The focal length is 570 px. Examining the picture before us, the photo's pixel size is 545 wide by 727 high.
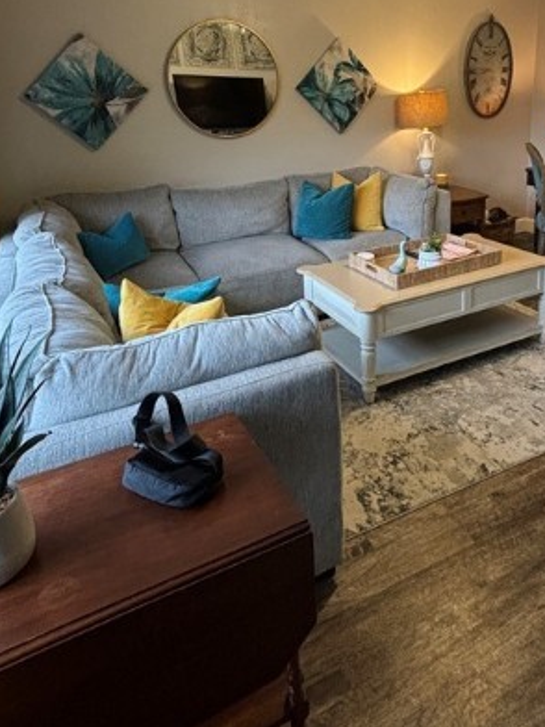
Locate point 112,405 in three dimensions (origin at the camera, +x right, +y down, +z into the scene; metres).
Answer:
(-0.38, 0.08, 1.52)

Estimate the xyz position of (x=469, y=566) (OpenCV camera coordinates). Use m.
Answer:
(0.66, 0.63, 2.00)

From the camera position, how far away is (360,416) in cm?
278

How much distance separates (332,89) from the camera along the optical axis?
13.4 feet

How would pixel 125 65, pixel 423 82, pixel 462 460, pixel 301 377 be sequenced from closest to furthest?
pixel 301 377
pixel 462 460
pixel 125 65
pixel 423 82

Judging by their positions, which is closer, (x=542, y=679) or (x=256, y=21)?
(x=542, y=679)

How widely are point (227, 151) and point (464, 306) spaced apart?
85.5 inches

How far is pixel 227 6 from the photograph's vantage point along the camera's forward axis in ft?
11.9

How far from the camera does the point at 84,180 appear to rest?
12.7ft

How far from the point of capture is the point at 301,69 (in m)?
3.95

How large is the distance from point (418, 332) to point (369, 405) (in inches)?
26.6

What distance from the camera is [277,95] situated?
3969 millimetres

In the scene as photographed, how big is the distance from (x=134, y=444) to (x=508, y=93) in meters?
4.85

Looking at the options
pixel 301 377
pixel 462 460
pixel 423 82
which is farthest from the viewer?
pixel 423 82

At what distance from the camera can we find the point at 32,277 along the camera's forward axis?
2.16 m

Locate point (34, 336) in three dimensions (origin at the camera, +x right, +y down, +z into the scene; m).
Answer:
(-0.62, -0.10, 1.65)

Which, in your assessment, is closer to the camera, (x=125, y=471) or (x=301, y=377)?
(x=125, y=471)

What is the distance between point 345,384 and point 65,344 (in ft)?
5.59

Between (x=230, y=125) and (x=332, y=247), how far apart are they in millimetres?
1207

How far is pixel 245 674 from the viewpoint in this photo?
4.31ft

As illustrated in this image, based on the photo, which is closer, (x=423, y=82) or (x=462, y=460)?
(x=462, y=460)

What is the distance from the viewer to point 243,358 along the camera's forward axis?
162 centimetres

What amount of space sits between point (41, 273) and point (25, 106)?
202 centimetres
